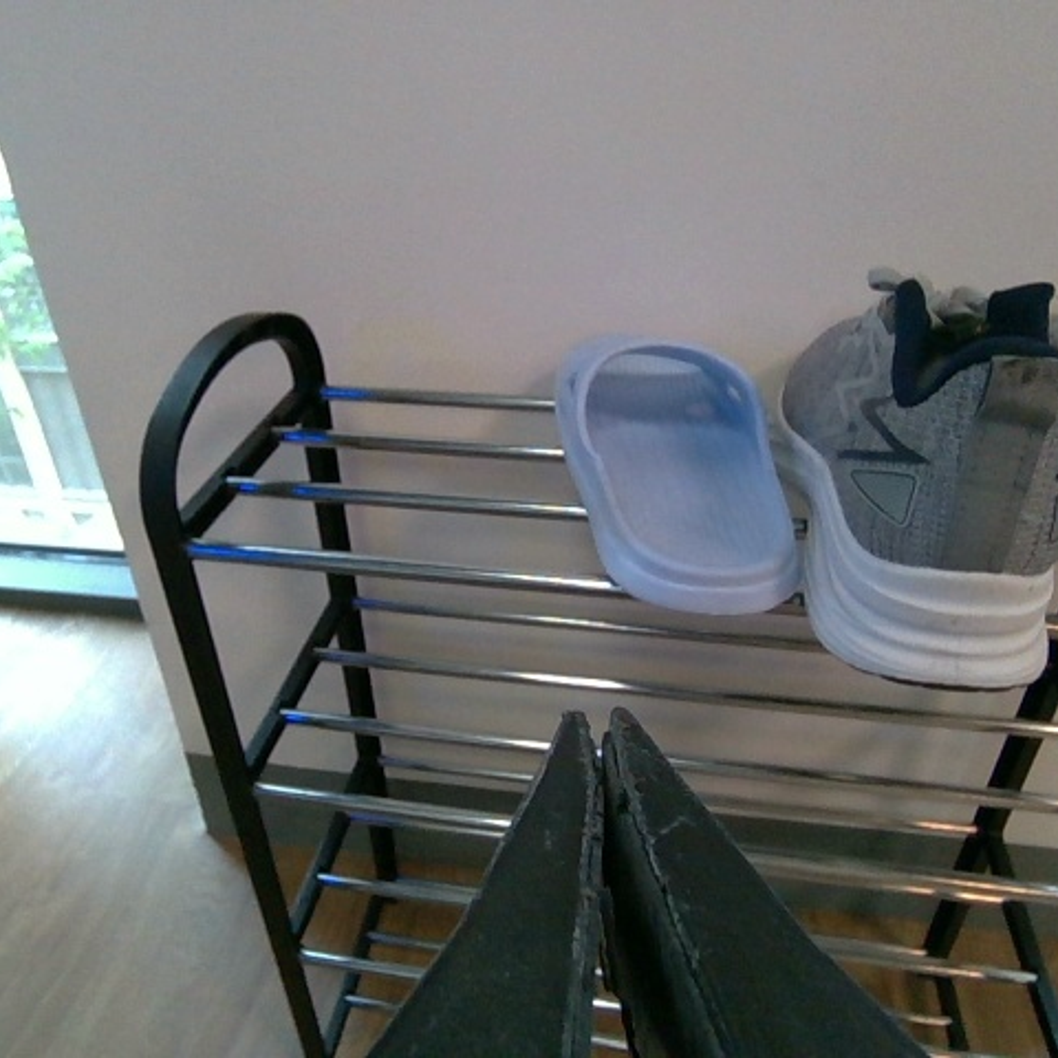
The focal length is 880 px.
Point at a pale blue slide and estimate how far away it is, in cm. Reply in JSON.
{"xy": [662, 424], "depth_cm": 45.0}
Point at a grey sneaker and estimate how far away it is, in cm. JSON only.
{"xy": [926, 408], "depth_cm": 27.3}
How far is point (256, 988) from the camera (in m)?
0.762
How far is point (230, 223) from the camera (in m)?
0.515
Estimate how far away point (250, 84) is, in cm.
47.1
